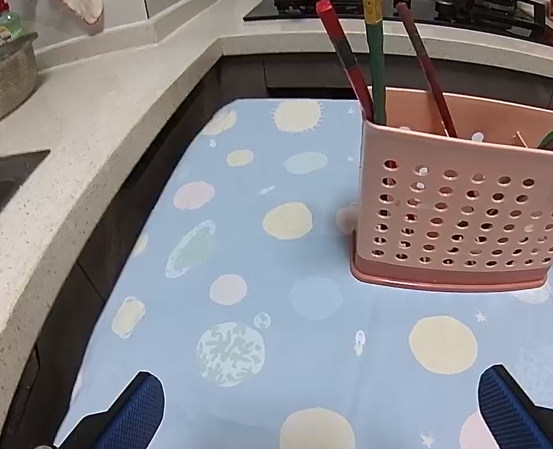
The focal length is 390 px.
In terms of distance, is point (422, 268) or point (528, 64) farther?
point (528, 64)

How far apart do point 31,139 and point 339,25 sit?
0.479 meters

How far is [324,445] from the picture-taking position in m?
0.218

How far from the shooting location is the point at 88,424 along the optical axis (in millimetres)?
74

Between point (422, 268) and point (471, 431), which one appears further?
point (422, 268)

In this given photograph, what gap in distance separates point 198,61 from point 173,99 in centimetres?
11.4

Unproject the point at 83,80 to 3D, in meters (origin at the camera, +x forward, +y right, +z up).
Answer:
(0.607, -0.354, 0.264)

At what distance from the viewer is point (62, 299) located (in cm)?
32.2

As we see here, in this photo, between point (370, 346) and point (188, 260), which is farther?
point (188, 260)

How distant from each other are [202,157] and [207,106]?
9.11 inches

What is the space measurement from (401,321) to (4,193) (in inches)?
17.61

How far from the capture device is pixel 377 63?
184 mm

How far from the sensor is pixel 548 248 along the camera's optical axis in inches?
10.11

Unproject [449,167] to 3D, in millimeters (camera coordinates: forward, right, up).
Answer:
(217, 104, 36)

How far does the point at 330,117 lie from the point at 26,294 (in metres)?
0.396

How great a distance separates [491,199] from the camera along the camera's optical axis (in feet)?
0.742

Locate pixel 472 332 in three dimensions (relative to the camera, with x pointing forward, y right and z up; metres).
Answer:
(0.263, 0.151, -0.082)

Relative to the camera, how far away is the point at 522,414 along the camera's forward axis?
0.221 feet

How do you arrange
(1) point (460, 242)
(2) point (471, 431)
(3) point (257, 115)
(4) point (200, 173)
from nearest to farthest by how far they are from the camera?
(2) point (471, 431) → (1) point (460, 242) → (4) point (200, 173) → (3) point (257, 115)

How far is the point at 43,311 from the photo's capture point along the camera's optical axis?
28.5 centimetres

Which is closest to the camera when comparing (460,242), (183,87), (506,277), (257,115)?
(460,242)

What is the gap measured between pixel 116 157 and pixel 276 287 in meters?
0.235

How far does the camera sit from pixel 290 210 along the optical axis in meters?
0.373
